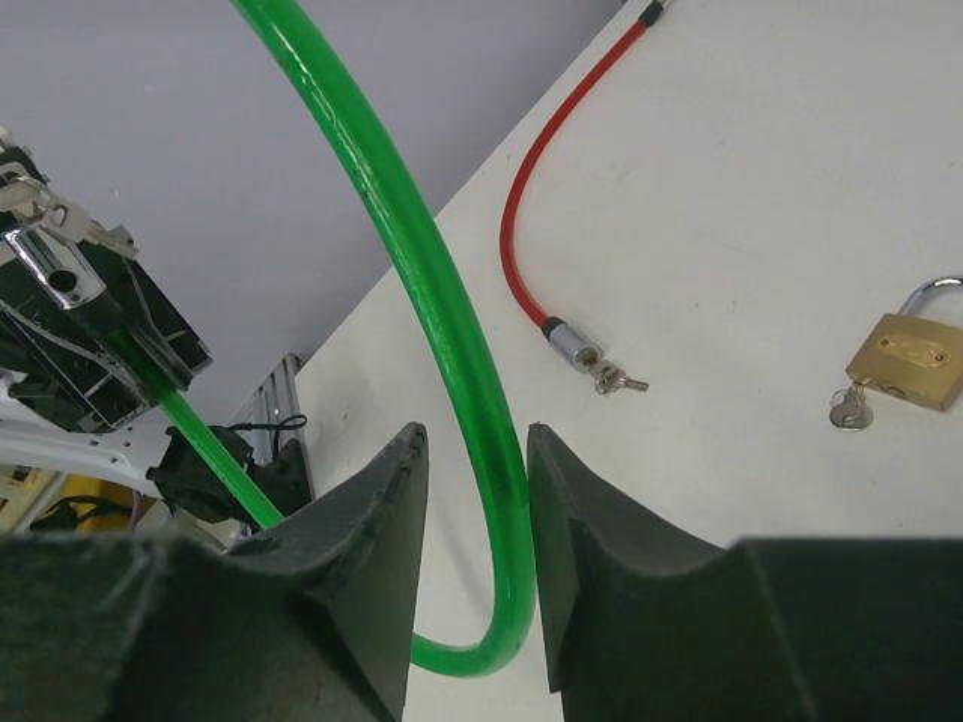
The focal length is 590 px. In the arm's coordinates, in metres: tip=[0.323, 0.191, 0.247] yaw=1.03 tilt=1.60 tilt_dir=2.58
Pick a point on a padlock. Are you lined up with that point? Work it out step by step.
Padlock: pixel (911, 357)
Where the gripper would land, going straight down: (787, 645)
Gap right in the image ~ 0.106 m
Gap up in the image ~ 0.113 m
Image right, in the arm's axes = (cos(yaw), sin(yaw)) = (cos(1.03), sin(1.03)) = (0.515, 0.857)
Image up, in the arm's axes = (-sin(yaw), cos(yaw)) = (-0.857, 0.515)
Move = gap right * image right + gap up * image up = 0.106 * (0.515, 0.857) + 0.113 * (-0.857, 0.515) = (-0.042, 0.149) m
New position = tip + move = (0.323, 0.191) + (-0.042, 0.149) = (0.281, 0.340) m
Length of the move = sqrt((-0.042)**2 + 0.149**2) = 0.155 m
Lined up (within 0.02 m)? 0.155 >= 0.02, so no
